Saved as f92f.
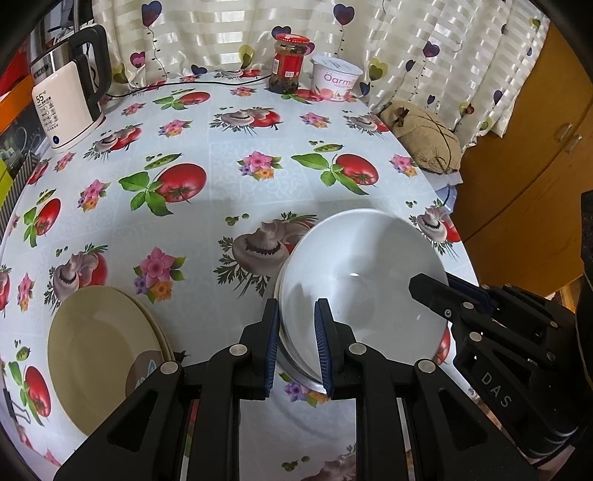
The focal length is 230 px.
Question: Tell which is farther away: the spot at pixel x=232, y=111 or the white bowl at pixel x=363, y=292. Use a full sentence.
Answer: Between the spot at pixel x=232, y=111 and the white bowl at pixel x=363, y=292, the one lying at greater depth is the spot at pixel x=232, y=111.

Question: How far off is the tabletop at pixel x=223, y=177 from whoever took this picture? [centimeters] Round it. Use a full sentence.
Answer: The tabletop at pixel x=223, y=177 sits 26 centimetres from the camera.

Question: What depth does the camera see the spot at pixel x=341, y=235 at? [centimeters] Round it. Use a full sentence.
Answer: In this image, the depth of the spot at pixel x=341, y=235 is roughly 15 centimetres.

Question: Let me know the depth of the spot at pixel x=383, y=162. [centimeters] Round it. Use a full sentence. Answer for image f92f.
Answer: The spot at pixel x=383, y=162 lies at roughly 34 centimetres from the camera.

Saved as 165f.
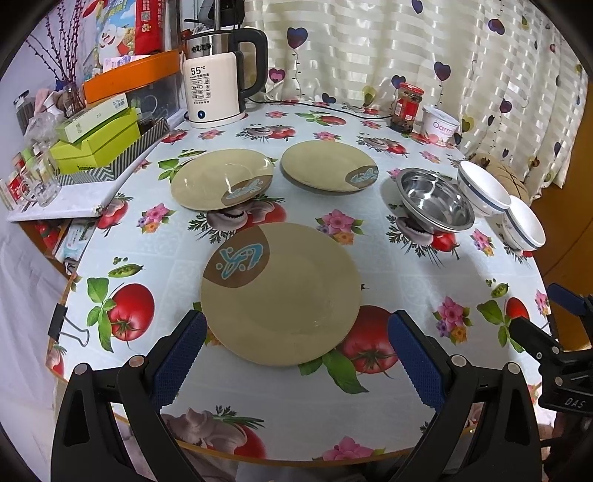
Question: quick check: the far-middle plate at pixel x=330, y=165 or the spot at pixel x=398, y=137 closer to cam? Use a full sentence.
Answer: Of the far-middle plate at pixel x=330, y=165 and the spot at pixel x=398, y=137, the lower depth value goes to the far-middle plate at pixel x=330, y=165.

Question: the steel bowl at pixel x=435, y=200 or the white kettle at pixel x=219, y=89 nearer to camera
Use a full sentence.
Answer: In the depth comparison of the steel bowl at pixel x=435, y=200 and the white kettle at pixel x=219, y=89, the closer one is the steel bowl.

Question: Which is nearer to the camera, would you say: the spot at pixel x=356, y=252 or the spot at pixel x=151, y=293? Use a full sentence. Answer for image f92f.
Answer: Of the two, the spot at pixel x=356, y=252 and the spot at pixel x=151, y=293, the one nearest the camera is the spot at pixel x=356, y=252.

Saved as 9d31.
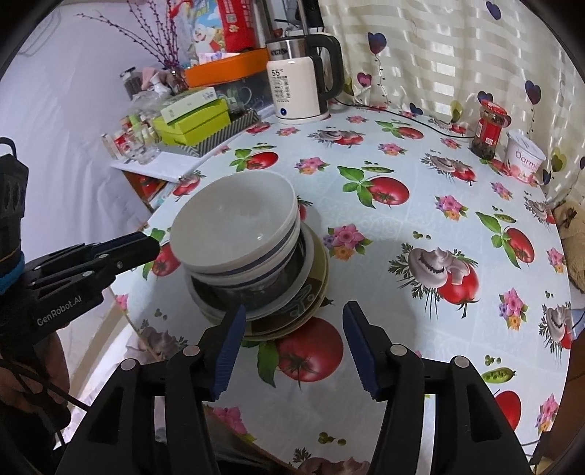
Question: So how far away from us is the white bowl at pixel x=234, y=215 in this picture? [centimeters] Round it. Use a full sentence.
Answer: The scene depth at the white bowl at pixel x=234, y=215 is 19 centimetres.

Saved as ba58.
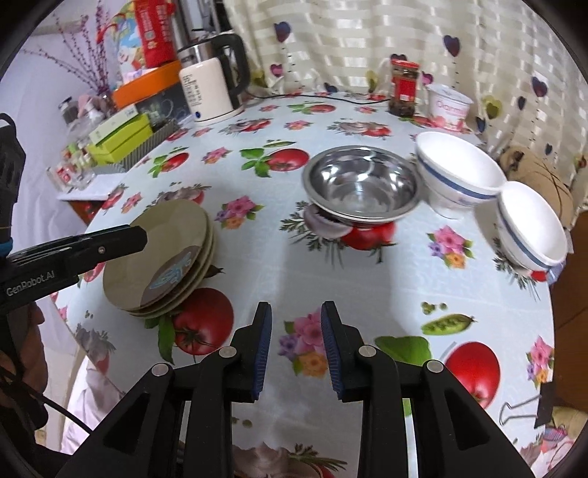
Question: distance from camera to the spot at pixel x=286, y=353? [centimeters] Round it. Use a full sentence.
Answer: The distance between the lens and the spot at pixel x=286, y=353 is 16 centimetres.

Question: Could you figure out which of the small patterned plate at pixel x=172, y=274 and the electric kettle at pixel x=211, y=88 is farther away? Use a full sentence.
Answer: Comparing the small patterned plate at pixel x=172, y=274 with the electric kettle at pixel x=211, y=88, the object at greater depth is the electric kettle.

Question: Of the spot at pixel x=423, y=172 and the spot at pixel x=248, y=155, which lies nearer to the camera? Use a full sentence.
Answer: Of the spot at pixel x=423, y=172 and the spot at pixel x=248, y=155, the camera is closer to the spot at pixel x=423, y=172.

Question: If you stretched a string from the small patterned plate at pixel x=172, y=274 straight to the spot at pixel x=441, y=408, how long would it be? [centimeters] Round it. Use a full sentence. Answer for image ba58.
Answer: The spot at pixel x=441, y=408 lies at a distance from the small patterned plate at pixel x=172, y=274 of about 21 centimetres.

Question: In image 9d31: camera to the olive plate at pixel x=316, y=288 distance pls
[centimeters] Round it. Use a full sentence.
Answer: Looking through the camera, the olive plate at pixel x=316, y=288 is about 20 centimetres away.

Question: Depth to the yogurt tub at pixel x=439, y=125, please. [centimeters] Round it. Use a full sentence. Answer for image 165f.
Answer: By my estimate, the yogurt tub at pixel x=439, y=125 is 43 centimetres from the camera.

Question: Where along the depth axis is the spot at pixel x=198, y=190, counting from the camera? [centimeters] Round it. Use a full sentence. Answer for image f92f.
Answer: The distance from the camera to the spot at pixel x=198, y=190 is 25 centimetres.

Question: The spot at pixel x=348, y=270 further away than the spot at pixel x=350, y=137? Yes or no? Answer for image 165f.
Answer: no

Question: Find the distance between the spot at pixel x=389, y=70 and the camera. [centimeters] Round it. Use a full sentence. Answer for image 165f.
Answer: The z-distance from the camera to the spot at pixel x=389, y=70 is 45 centimetres.

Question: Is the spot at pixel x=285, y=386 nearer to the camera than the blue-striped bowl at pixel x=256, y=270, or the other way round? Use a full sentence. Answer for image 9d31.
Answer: Comparing how far the blue-striped bowl at pixel x=256, y=270 and the spot at pixel x=285, y=386 are from the camera, the nearer is the blue-striped bowl at pixel x=256, y=270.

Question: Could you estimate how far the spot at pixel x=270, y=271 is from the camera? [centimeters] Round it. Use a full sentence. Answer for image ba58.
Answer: The range from the camera to the spot at pixel x=270, y=271 is 21 centimetres.

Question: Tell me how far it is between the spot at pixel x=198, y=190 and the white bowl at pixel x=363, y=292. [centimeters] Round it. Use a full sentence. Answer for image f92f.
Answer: The distance of the spot at pixel x=198, y=190 from the white bowl at pixel x=363, y=292 is about 21 centimetres.

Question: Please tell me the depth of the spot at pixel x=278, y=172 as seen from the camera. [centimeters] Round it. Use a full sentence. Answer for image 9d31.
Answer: The spot at pixel x=278, y=172 has a depth from the camera of 38 centimetres.

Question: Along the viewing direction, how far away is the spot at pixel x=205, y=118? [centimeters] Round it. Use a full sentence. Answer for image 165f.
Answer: The spot at pixel x=205, y=118 appears at a camera distance of 43 centimetres.

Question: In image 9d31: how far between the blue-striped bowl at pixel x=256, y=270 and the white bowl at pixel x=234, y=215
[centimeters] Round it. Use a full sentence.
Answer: The distance separating the blue-striped bowl at pixel x=256, y=270 and the white bowl at pixel x=234, y=215 is roughly 7 centimetres.

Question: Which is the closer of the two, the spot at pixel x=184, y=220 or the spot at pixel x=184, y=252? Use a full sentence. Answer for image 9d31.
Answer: From the camera's viewpoint, the closer of the spot at pixel x=184, y=220 and the spot at pixel x=184, y=252 is the spot at pixel x=184, y=252.

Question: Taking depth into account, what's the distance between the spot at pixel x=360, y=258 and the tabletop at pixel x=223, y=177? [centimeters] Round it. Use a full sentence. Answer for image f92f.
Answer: distance from the spot at pixel x=360, y=258 to the tabletop at pixel x=223, y=177 is roughly 19 centimetres

